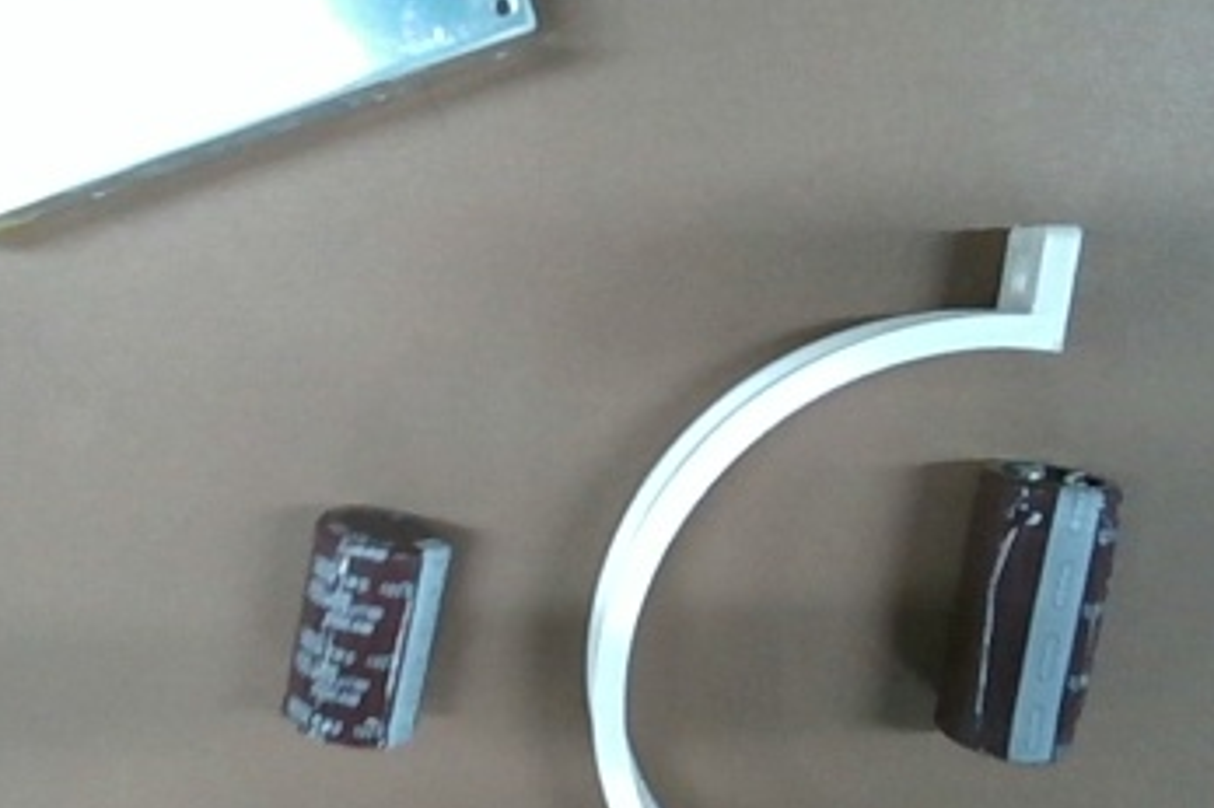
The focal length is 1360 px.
Starting from the centre of the picture, which direction leads toward the capacitor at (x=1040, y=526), right or left? Format: JSON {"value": "right"}
To move the capacitor toward the middle of the image, do I slide it left or right? Format: JSON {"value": "left"}
